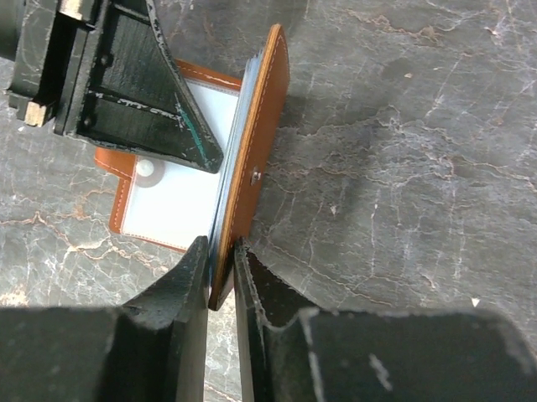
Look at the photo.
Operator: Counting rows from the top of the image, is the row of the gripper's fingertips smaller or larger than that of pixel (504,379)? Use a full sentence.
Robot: The row number is smaller for the gripper's fingertips.
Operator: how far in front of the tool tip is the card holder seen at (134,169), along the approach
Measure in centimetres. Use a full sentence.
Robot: Only counting the approach direction, the card holder seen at (134,169) is forward of the fingertip plane by 6.3 cm.
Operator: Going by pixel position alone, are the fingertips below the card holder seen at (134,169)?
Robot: Yes.
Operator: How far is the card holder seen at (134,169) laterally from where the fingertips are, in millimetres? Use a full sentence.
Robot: The lateral move that lines the hand up with the card holder seen at (134,169) is 50 mm to the left.
